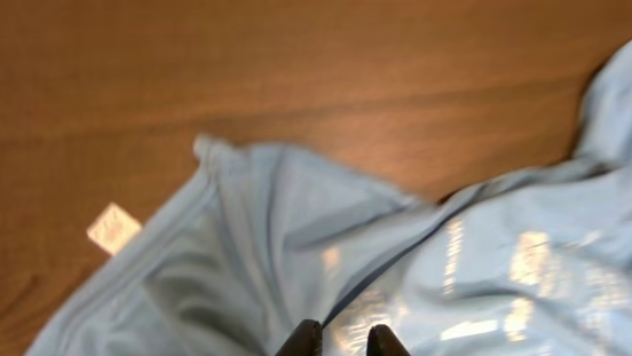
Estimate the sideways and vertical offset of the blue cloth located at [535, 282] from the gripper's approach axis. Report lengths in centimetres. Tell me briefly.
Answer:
Move 14.5 centimeters to the right and 10.5 centimeters down.
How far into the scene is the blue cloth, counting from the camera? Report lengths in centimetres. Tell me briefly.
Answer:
The camera depth at the blue cloth is 28.5 centimeters.
